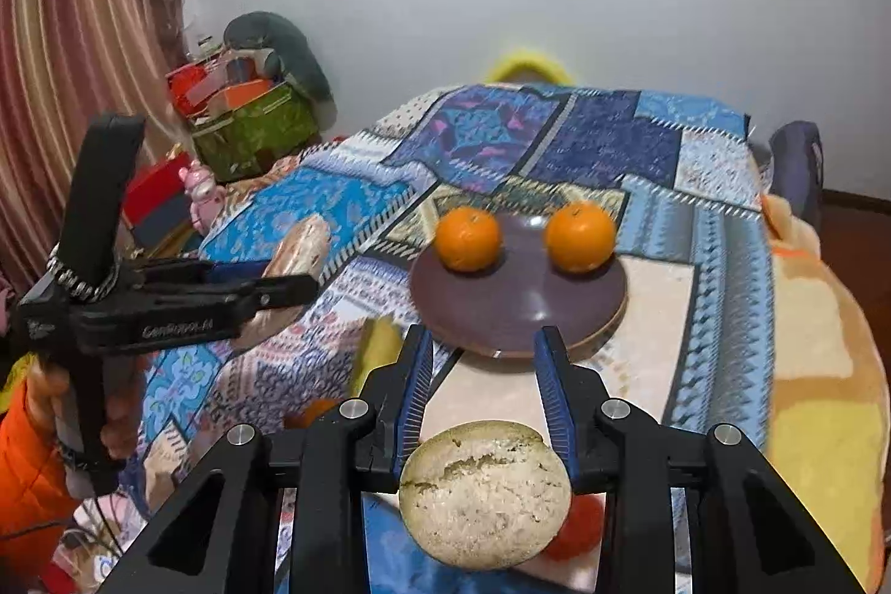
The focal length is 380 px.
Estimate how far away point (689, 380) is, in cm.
24.3
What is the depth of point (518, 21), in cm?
119.0
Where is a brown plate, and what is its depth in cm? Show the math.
Pixel: (492, 311)
Edges: (409, 283), (627, 289)
Size in the image = sqrt((627 - 409)^2 + (289 - 283)^2) = 218 px
Actual size ≈ 19.0 cm
Depth = focal length * actual size / size in the image = 380 * 19.0 / 218 = 33.1 cm
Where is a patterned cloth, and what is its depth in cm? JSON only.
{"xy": [666, 161], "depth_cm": 46.6}
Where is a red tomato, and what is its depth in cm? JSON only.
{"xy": [581, 530], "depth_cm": 15.3}
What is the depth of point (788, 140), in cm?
97.9
